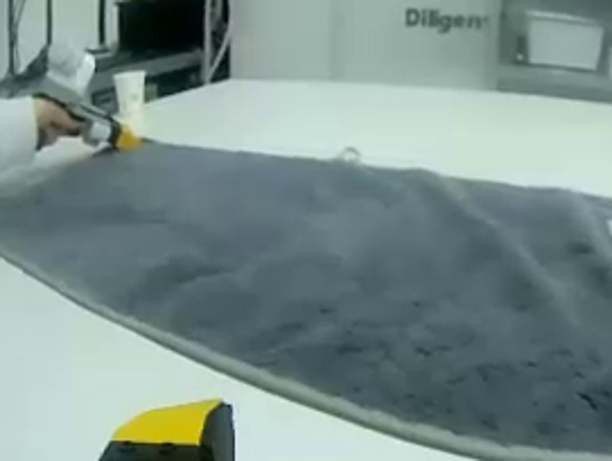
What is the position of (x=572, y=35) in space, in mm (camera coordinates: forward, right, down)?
(1924, 1250, -976)

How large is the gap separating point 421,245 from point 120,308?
0.744ft

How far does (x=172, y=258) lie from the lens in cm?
36.6

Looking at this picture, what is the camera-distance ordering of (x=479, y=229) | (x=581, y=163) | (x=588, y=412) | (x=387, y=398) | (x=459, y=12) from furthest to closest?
(x=459, y=12)
(x=581, y=163)
(x=479, y=229)
(x=387, y=398)
(x=588, y=412)

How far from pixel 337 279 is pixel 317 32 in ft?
8.796

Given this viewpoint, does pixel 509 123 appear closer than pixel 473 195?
No

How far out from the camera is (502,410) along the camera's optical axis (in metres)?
0.198

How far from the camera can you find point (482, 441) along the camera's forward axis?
0.185 meters

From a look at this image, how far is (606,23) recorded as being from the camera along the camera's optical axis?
2098mm

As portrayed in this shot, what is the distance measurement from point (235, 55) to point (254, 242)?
282.0cm

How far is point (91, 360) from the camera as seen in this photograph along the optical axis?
0.268 m

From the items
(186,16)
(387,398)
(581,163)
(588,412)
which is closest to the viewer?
(588,412)

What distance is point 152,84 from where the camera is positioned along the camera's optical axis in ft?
8.567

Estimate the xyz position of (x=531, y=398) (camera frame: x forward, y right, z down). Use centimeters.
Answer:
(19.8, 10.1, 8.3)

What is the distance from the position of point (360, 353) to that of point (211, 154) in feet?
1.363

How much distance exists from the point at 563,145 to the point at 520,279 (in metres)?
0.420

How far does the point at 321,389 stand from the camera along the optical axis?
230 mm

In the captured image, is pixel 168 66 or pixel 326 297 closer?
pixel 326 297

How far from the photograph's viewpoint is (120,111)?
36.96 inches

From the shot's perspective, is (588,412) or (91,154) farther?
(91,154)

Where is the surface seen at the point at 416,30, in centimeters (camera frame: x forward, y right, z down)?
(258.7, 59.8, -117.9)

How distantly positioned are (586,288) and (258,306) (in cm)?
21.3

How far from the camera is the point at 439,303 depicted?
28.2 cm
